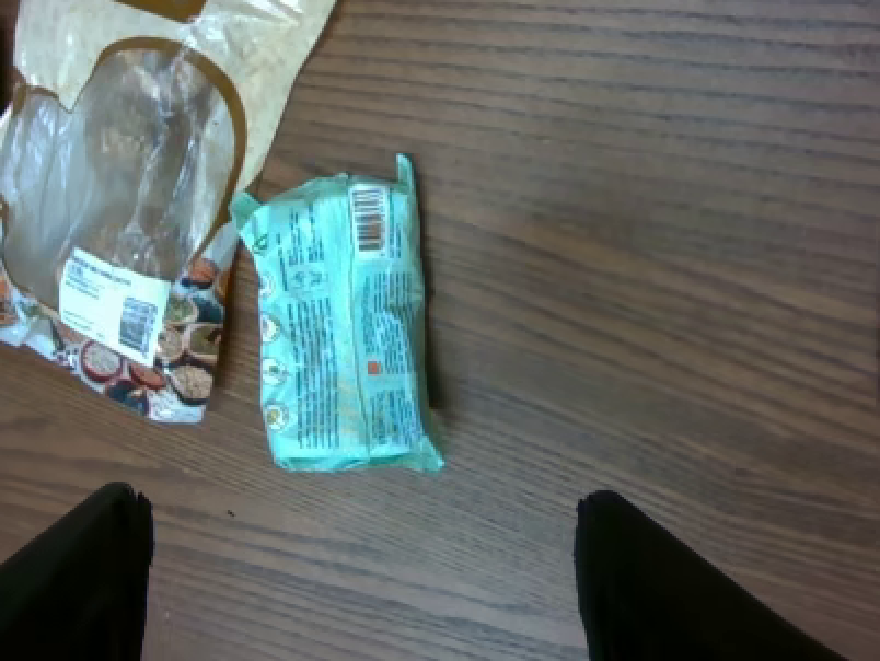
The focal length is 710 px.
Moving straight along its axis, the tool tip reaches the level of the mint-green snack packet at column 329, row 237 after 7 inches.
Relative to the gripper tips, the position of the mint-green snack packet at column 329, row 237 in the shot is higher.
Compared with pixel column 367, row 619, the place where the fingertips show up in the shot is higher.
